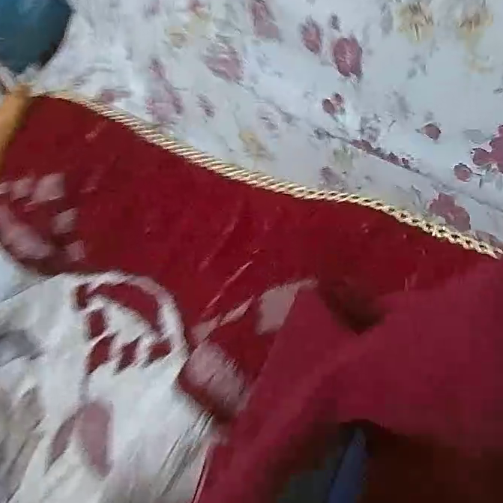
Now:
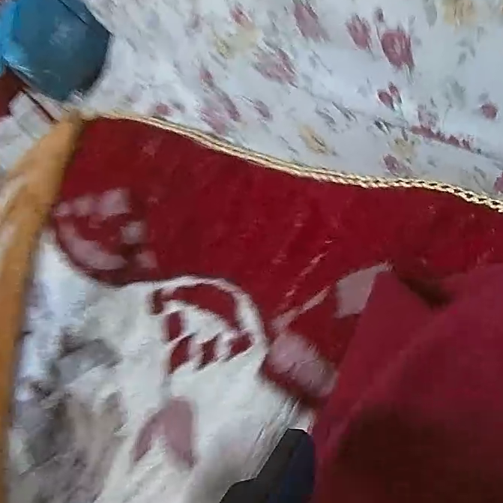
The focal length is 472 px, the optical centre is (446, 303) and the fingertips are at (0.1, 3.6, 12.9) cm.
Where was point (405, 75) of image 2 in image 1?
[352, 85]
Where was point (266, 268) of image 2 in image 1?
[192, 273]
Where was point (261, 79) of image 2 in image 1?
[209, 74]
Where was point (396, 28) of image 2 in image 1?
[350, 36]
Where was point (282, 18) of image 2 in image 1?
[238, 13]
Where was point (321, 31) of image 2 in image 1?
[274, 31]
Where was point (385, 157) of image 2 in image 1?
[322, 168]
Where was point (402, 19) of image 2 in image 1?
[357, 27]
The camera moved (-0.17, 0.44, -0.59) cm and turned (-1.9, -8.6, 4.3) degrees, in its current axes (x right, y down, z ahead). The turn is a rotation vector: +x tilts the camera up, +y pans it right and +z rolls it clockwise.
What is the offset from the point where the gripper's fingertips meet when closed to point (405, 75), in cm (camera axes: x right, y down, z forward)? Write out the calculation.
Match in image 1: (352, 85)
Lens distortion: too large to triangulate
Depth by eye ≈ 22.0 cm
Right of the camera ≈ -2.1 cm
Down from the camera ≈ -11.7 cm
Offset = (right, down, depth) − fingertips = (-2.1, -11.7, 22.0) − (0.1, 3.6, 12.9) = (-2.2, -15.3, 9.1) cm
Between the fingers? no
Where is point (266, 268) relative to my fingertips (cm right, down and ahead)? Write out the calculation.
Match in image 1: (192, 273)
Lens distortion: too large to triangulate
Depth by eye ≈ 27.6 cm
Right of the camera ≈ -11.1 cm
Down from the camera ≈ -2.2 cm
Offset = (right, down, depth) − fingertips = (-11.1, -2.2, 27.6) − (0.1, 3.6, 12.9) = (-11.2, -5.8, 14.7) cm
Between the fingers? no
